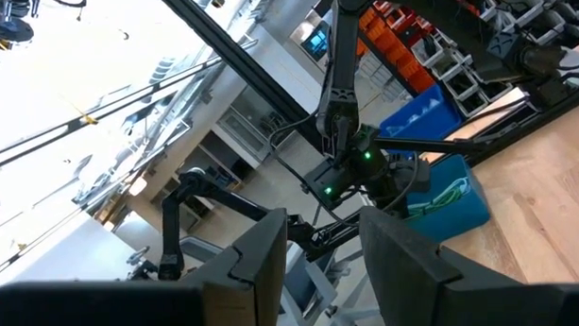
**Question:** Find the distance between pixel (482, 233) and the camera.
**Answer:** 47.1 cm

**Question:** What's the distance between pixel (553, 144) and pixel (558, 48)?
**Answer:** 16.3 cm

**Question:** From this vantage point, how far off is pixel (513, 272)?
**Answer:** 38.8 cm

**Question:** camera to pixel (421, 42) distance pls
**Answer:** 208.9 cm

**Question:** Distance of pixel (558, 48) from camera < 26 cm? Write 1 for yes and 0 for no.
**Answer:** 0

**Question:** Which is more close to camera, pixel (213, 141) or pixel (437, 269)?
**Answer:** Pixel (437, 269)

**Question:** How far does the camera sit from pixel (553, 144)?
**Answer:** 48.8 cm

